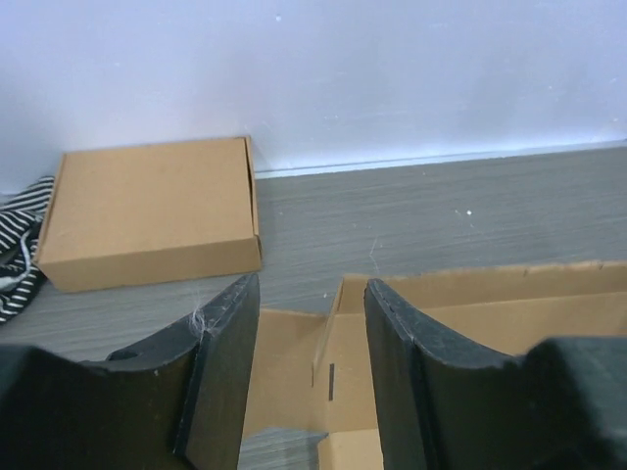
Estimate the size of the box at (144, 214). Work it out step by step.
Physical span: about 26.2 cm
Opposite edges: (45, 224), (255, 204)
Span in pixels = sqrt((255 - 45)^2 + (224 - 204)^2) = 211 px
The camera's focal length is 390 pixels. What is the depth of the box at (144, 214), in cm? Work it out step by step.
Distance = focal length * physical span / span in pixels = 390 * 26.2 / 211 = 48.4 cm
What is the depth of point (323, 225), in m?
0.559
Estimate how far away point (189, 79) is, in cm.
47.8
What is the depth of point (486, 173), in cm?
62.6
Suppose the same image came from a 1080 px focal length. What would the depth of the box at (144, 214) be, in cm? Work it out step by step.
Distance = focal length * physical span / span in pixels = 1080 * 26.2 / 211 = 134.1 cm
